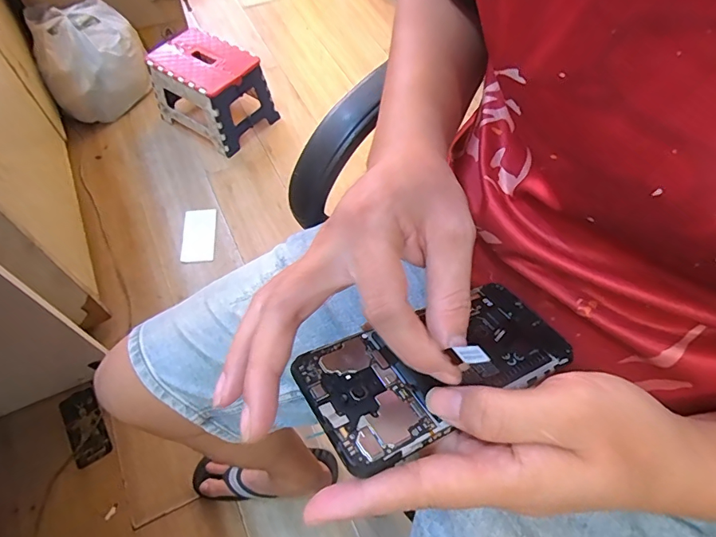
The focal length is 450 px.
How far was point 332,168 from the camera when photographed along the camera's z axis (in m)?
0.48

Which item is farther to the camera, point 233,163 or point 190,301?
point 233,163

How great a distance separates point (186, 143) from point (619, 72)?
137.1cm

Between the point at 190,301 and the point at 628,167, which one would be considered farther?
the point at 190,301

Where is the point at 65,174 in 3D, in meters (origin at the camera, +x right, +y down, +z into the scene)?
(-0.792, -0.256, 1.217)

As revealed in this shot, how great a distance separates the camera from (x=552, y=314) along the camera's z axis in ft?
1.00

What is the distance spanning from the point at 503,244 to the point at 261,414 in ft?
0.62

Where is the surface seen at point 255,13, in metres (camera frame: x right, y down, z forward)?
(-0.381, -0.947, 1.667)

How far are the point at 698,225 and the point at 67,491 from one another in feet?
3.57

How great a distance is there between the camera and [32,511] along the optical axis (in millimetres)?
852

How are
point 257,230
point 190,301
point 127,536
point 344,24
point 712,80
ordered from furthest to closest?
point 344,24 > point 257,230 > point 127,536 > point 190,301 > point 712,80

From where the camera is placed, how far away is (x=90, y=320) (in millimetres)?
1006

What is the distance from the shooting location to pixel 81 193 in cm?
121.2

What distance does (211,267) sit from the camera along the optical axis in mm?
1158

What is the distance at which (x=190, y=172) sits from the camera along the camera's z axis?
1319 mm

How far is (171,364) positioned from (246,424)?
295 millimetres

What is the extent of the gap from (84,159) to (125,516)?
0.97 metres

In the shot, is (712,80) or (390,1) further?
(390,1)

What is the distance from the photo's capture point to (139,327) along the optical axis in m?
0.48

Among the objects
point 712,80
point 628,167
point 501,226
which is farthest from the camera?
point 501,226

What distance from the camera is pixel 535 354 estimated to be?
266 millimetres

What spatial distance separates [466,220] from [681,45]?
0.367 feet

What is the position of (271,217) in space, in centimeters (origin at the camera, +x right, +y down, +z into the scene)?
(-23.4, -13.9, 121.5)
